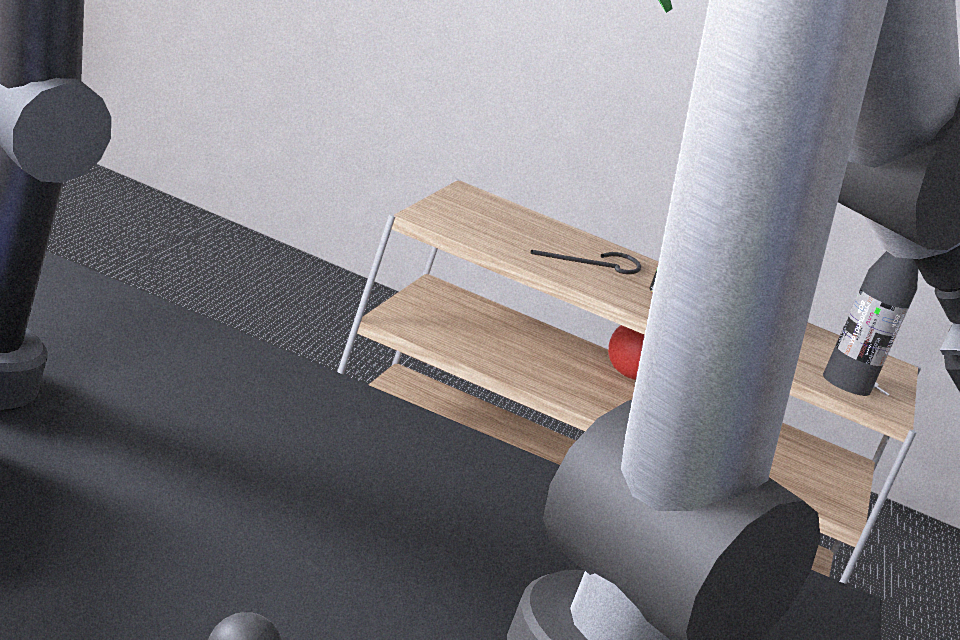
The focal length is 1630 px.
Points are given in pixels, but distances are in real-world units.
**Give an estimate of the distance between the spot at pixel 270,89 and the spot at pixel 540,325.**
approx 1.92m

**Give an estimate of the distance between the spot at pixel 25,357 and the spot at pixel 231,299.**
approx 2.55m

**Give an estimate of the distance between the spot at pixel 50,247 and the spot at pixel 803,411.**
approx 1.74m

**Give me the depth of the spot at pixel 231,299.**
Roughly 3.57m from the viewpoint.

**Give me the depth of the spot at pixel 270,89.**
Close to 3.96m.

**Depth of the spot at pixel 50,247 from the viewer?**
3.51m, roughly.

